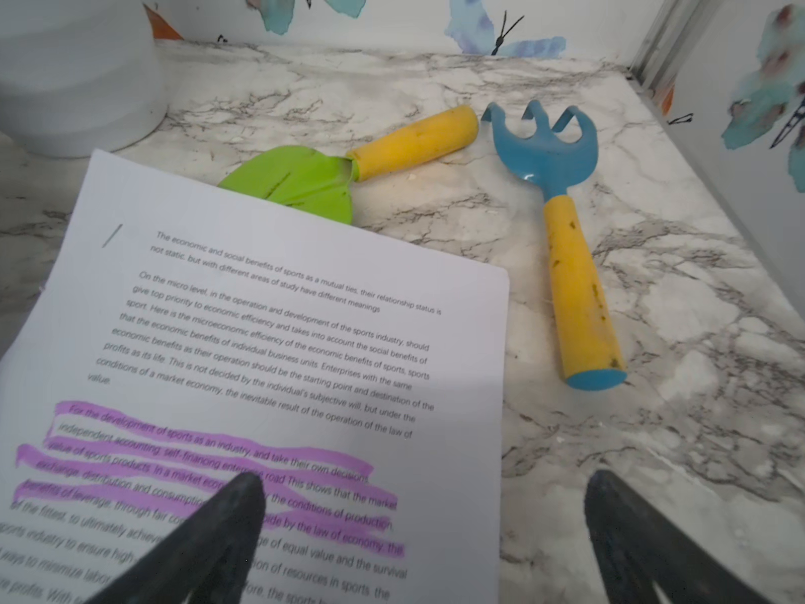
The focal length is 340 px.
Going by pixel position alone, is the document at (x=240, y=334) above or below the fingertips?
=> above
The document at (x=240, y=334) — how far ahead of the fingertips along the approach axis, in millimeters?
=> 72 mm
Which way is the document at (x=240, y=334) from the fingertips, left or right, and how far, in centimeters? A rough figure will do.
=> left: 8 cm
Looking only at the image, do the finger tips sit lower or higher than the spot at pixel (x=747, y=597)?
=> higher
